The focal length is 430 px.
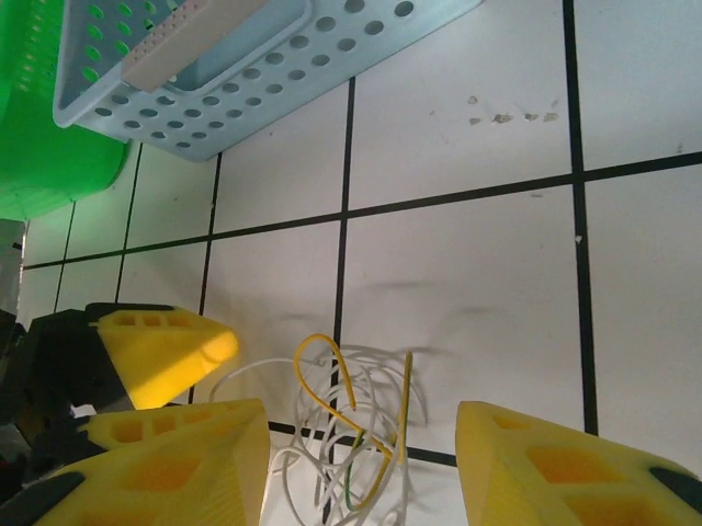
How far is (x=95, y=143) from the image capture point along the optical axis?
1.032 feet

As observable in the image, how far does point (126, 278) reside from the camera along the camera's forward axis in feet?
1.009

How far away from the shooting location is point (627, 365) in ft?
0.429

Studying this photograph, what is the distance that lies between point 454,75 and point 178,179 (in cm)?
19.7

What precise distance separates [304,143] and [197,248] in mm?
95

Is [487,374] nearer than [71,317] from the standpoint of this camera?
Yes

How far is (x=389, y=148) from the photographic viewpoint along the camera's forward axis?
19.8 cm

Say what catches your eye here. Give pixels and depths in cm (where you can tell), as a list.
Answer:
- pale blue basket (274,66): 20.1 cm
- cables (346,427)

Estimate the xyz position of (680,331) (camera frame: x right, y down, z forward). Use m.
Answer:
(0.096, 0.019, 0.125)

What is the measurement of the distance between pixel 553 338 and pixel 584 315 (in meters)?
0.012

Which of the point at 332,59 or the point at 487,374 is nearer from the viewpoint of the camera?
the point at 487,374

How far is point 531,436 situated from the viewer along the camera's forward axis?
73 mm

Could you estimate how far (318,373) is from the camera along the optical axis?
0.196 meters

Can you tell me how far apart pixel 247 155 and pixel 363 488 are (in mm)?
188

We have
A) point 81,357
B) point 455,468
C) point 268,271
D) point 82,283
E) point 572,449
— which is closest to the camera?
point 572,449

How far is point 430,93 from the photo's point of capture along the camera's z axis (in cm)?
19.1

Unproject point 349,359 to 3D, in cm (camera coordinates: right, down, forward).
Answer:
(-0.1, 4.0, 18.7)

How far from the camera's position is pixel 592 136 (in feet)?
0.490
